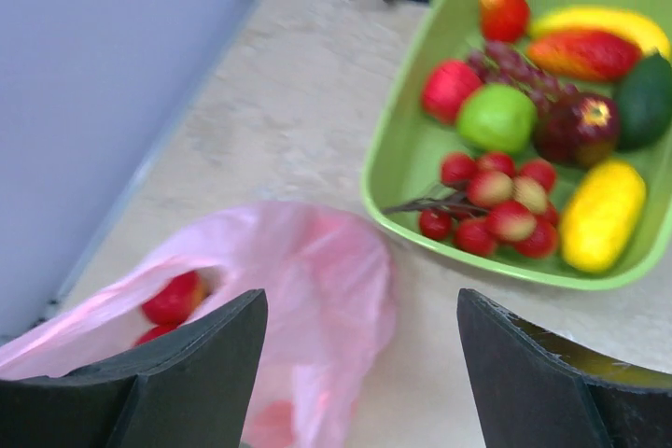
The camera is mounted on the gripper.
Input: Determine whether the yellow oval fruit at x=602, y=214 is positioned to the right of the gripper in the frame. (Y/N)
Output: Y
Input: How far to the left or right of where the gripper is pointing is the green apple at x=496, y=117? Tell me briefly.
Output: 132 mm right.
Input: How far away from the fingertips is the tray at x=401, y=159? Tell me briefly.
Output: The tray at x=401, y=159 is 346 mm away.
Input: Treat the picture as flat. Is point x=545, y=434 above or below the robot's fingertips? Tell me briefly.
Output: Point x=545, y=434 appears below the robot's fingertips in the picture.
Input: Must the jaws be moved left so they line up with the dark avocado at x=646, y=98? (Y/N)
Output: N
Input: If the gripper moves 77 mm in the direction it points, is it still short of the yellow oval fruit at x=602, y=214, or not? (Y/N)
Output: Y
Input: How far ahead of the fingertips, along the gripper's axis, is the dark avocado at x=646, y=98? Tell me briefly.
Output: About 271 mm.
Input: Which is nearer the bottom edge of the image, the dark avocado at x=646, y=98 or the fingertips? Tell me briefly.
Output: The fingertips are closer to the bottom edge than the dark avocado at x=646, y=98.
